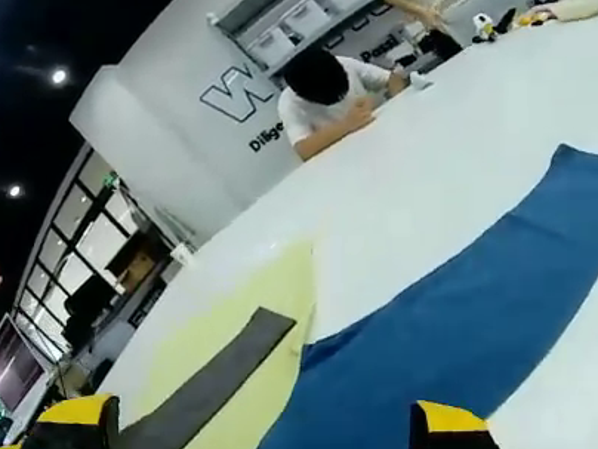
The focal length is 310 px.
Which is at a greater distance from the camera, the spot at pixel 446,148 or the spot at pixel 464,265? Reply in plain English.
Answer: Checking the spot at pixel 446,148 against the spot at pixel 464,265, the farther from the camera turns out to be the spot at pixel 446,148.
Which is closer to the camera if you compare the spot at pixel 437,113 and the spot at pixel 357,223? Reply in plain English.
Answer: Of the spot at pixel 357,223 and the spot at pixel 437,113, the one nearer the lens is the spot at pixel 357,223.
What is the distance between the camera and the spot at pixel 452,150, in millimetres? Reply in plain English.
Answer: The z-distance from the camera to the spot at pixel 452,150 is 352 mm.
